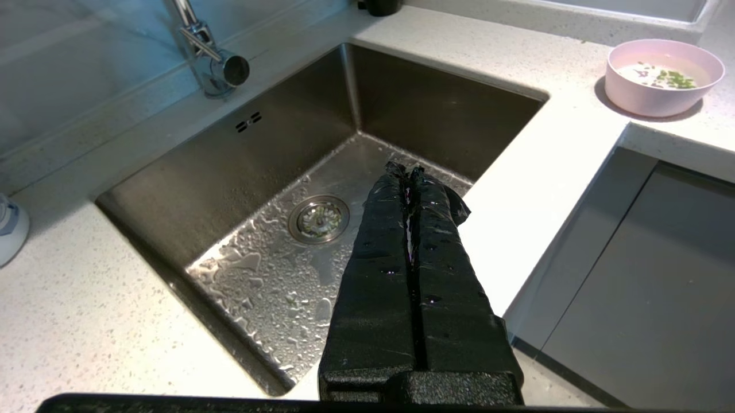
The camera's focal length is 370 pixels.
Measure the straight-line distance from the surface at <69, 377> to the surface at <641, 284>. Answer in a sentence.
A straight line from the surface at <69, 377> to the surface at <641, 284> would be 808 millimetres long.
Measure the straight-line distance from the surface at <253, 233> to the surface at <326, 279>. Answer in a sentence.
A straight line from the surface at <253, 233> to the surface at <326, 279> would be 184 millimetres long.
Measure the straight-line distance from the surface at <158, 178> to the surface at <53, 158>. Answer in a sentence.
A straight line from the surface at <158, 178> to the surface at <53, 158> would be 138 millimetres long.
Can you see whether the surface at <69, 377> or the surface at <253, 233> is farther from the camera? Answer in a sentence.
Comparing the surface at <253, 233> and the surface at <69, 377>, the more distant object is the surface at <253, 233>.
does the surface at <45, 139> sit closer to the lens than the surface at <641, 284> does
Yes.
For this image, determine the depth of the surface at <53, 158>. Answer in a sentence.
The image puts the surface at <53, 158> at a depth of 517 millimetres.
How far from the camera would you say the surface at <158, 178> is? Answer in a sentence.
The depth at the surface at <158, 178> is 551 millimetres.
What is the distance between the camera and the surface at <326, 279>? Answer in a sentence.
The z-distance from the camera to the surface at <326, 279> is 624 millimetres.
